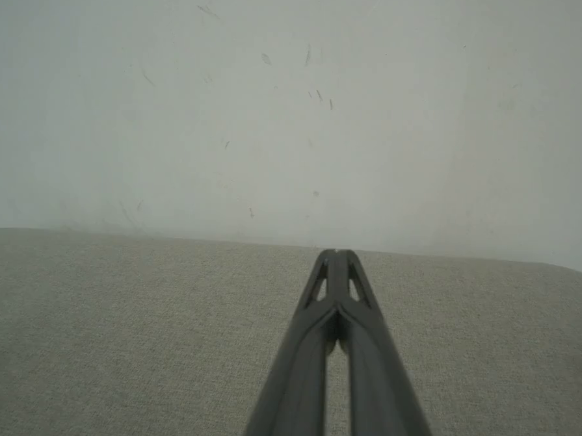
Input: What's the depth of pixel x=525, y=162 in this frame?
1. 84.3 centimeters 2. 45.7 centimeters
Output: 2.
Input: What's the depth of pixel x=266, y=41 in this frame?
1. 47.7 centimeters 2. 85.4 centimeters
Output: 1.
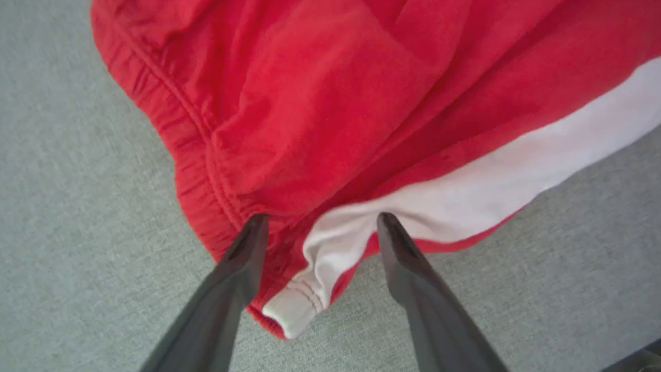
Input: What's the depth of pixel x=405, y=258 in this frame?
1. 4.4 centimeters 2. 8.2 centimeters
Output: 2.
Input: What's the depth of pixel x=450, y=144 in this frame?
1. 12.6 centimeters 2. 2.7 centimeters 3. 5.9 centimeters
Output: 1.
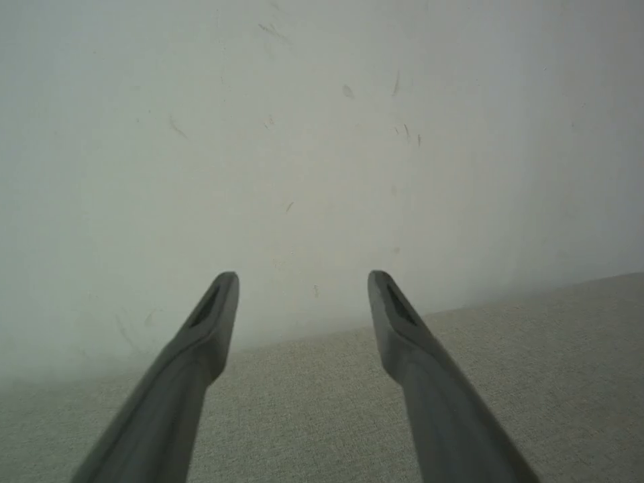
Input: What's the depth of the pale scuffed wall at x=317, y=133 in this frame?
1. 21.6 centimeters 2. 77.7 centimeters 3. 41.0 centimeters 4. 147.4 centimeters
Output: 3.
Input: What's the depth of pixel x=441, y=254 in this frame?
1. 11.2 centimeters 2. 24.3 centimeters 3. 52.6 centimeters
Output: 3.
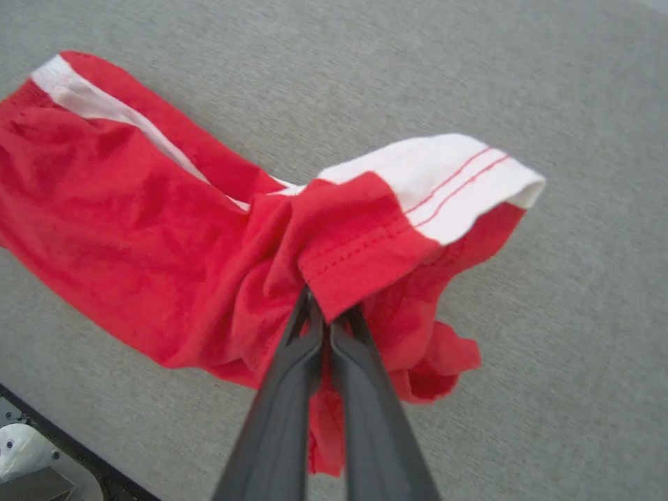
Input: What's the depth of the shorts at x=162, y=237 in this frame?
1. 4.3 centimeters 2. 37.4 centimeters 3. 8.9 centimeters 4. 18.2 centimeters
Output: 4.
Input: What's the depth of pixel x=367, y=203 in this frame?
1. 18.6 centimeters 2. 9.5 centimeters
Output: 2.
